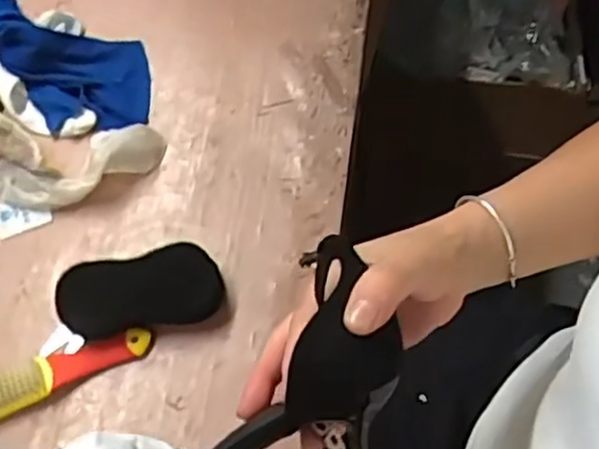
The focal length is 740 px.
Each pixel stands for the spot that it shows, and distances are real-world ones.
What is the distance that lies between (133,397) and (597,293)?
0.39 m

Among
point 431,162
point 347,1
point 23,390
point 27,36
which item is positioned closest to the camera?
point 23,390

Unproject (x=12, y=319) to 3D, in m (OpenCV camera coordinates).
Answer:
(-0.241, 0.080, 0.636)

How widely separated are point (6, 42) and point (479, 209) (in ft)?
1.65

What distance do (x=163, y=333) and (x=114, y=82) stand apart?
0.26 meters

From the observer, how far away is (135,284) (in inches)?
24.26

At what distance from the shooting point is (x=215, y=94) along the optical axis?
74.0 centimetres

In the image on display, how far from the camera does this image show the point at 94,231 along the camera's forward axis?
0.68 m

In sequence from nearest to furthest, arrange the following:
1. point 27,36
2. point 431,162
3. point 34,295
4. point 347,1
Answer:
point 34,295
point 27,36
point 347,1
point 431,162

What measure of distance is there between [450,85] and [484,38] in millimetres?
139

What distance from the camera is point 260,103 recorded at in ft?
2.42

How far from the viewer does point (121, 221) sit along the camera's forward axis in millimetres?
683

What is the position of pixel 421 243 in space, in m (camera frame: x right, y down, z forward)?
(0.067, 0.011, 0.406)

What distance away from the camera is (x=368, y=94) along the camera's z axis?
109.0 centimetres

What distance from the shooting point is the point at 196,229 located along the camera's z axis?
67.2 centimetres

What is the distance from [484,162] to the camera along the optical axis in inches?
47.82

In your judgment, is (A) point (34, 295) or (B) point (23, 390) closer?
(B) point (23, 390)

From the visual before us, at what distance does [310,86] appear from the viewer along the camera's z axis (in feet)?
2.42

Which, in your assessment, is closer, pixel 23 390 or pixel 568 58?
pixel 23 390

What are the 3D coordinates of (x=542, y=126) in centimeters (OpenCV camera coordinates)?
(40.9, -16.5, 122.5)

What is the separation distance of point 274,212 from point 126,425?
0.731 feet

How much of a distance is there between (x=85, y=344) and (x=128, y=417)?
0.07 metres

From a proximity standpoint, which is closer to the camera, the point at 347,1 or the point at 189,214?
the point at 189,214
